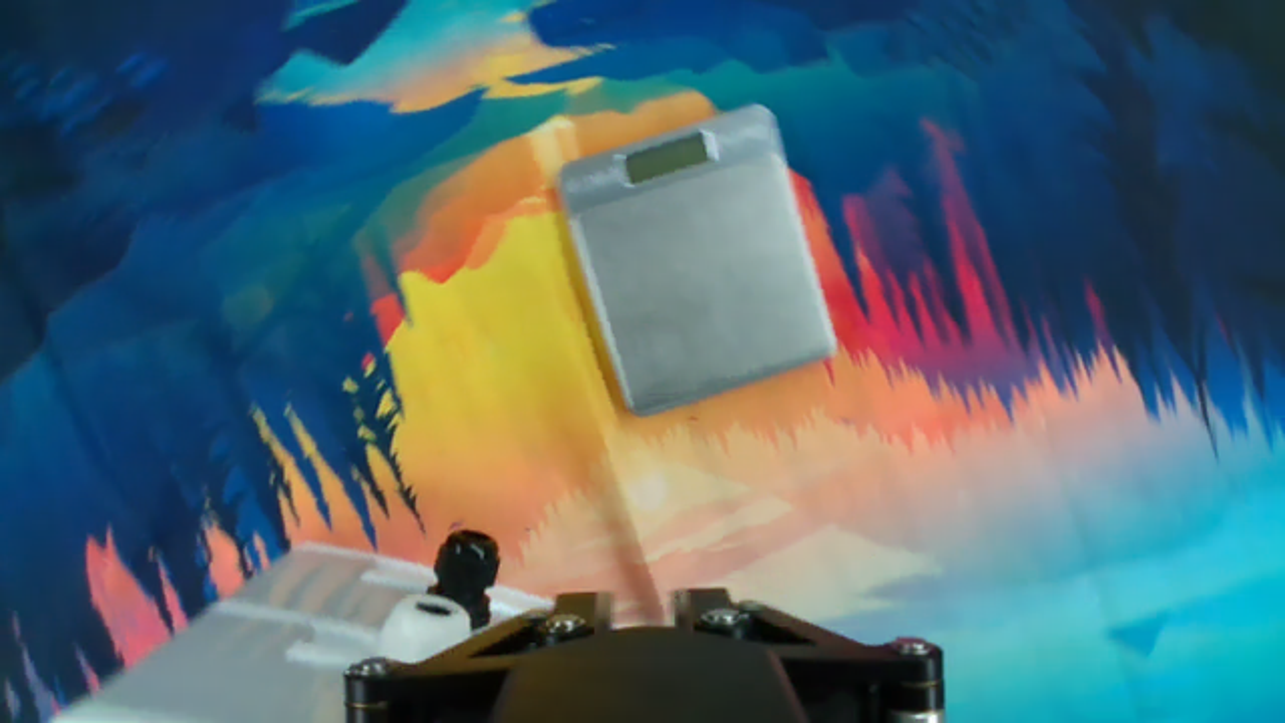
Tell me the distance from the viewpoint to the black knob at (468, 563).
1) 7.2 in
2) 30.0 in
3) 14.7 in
3

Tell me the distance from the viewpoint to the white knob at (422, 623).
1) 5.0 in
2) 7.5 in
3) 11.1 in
3

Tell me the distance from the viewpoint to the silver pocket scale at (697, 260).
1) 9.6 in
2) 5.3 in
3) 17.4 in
3

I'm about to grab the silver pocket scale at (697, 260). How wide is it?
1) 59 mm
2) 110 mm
2

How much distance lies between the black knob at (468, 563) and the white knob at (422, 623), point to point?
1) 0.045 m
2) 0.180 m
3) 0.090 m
3

